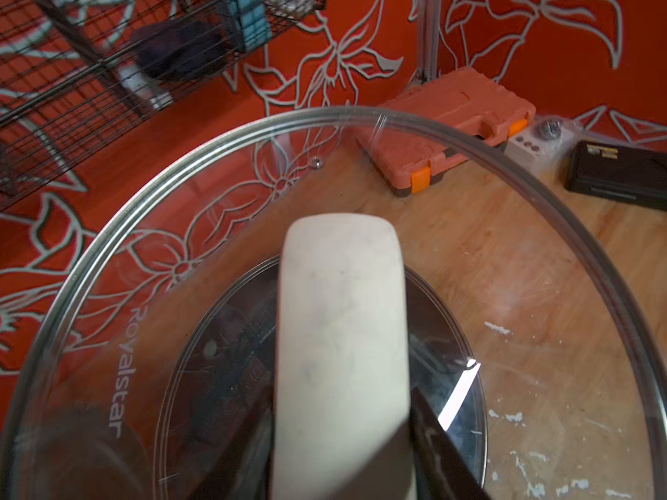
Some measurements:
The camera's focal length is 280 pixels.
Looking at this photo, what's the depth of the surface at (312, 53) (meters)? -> About 0.477m.
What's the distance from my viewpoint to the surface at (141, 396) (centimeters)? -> About 16.5cm.
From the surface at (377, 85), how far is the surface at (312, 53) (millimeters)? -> About 193mm.
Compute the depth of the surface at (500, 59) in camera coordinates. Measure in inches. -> About 22.4in.
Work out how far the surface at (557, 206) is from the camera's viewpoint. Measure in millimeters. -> About 163mm.
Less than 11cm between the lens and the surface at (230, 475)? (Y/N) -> Y.
